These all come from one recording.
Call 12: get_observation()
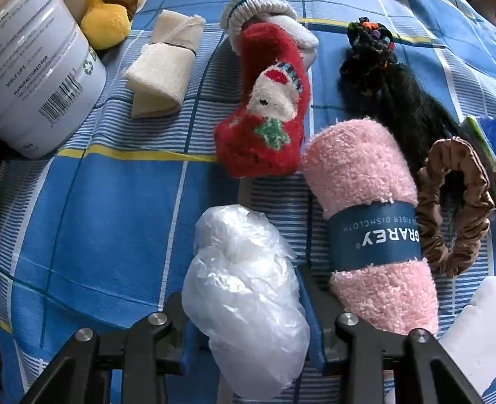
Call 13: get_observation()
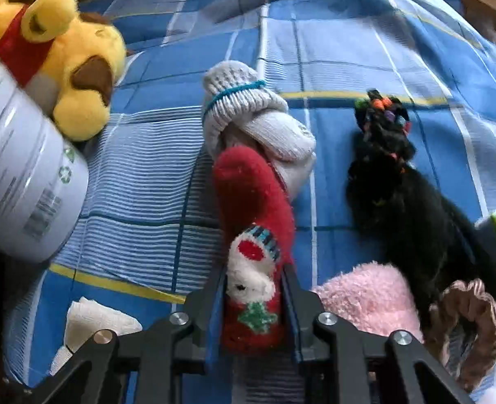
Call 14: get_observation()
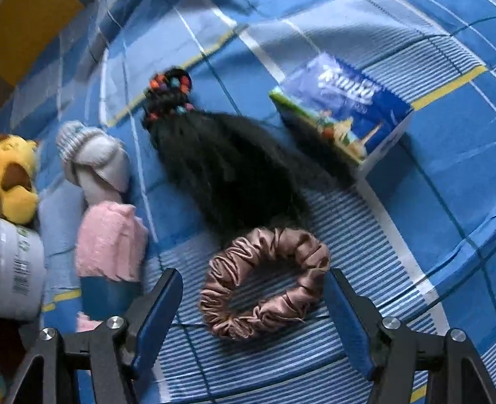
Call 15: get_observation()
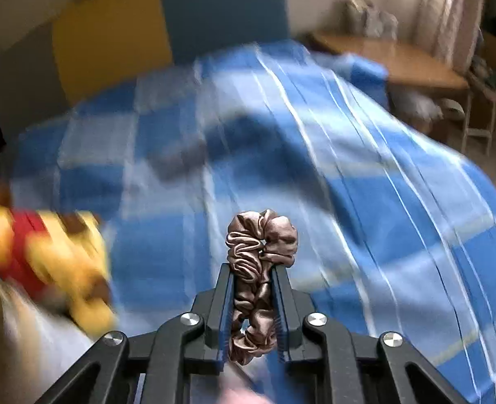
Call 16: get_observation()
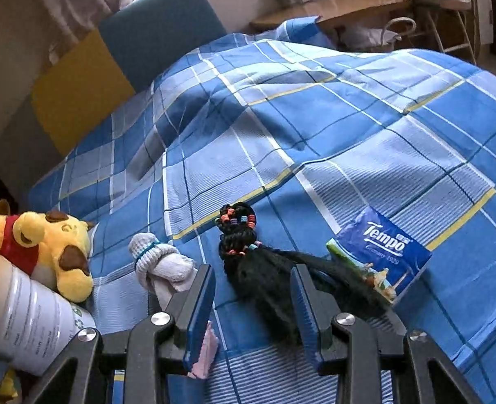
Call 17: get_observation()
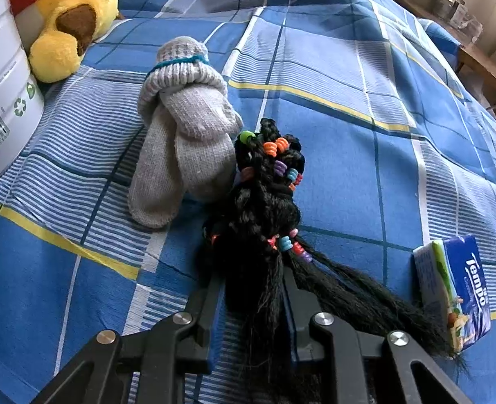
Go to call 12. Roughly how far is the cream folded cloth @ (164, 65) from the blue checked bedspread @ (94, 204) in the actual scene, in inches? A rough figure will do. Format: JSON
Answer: {"answer_in": 4}
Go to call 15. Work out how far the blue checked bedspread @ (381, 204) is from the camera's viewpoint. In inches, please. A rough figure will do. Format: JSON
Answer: {"answer_in": 14}
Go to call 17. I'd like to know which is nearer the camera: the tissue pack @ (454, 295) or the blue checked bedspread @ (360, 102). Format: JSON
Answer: {"answer": "tissue pack"}
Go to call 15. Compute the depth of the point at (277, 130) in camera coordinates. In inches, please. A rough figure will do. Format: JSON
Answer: {"answer_in": 16}
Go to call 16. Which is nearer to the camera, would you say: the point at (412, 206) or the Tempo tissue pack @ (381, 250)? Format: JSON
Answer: {"answer": "Tempo tissue pack @ (381, 250)"}
